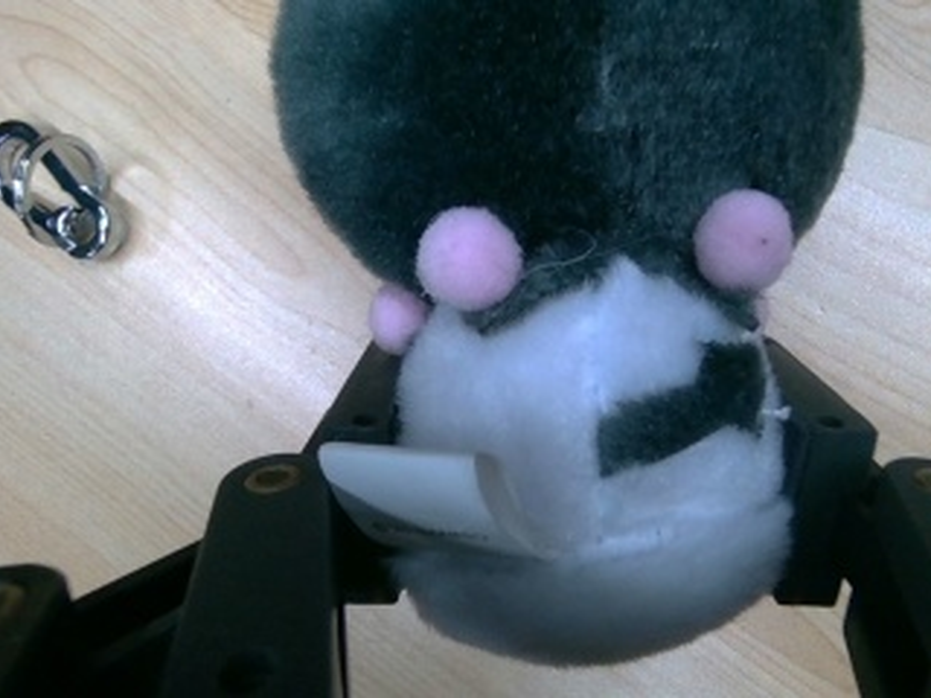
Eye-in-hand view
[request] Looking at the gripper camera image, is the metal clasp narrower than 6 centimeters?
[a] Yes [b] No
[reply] a
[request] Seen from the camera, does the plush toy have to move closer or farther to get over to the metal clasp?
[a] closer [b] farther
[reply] b
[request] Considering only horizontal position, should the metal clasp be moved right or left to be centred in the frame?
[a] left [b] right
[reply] b
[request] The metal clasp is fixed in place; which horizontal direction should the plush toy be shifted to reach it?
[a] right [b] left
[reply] b
